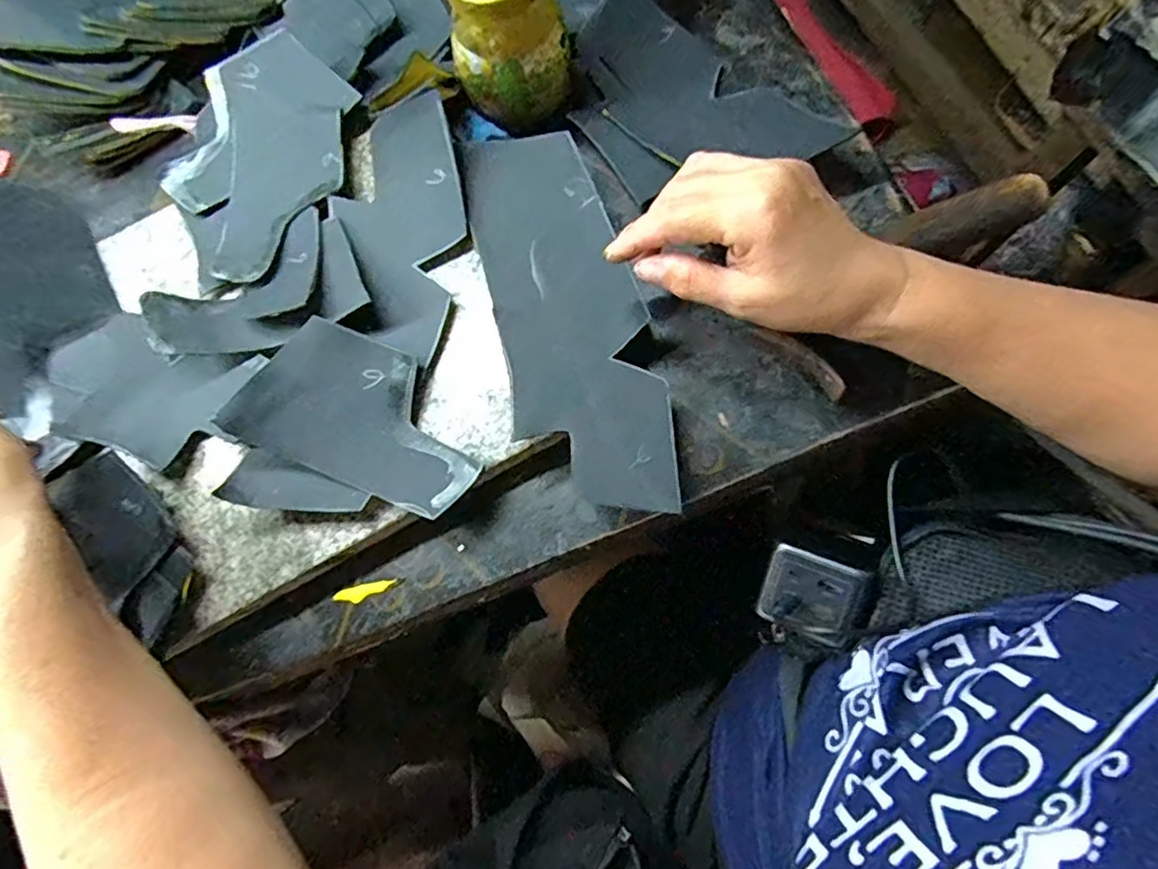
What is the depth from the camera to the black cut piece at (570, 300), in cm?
34.7
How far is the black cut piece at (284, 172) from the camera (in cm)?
39.8
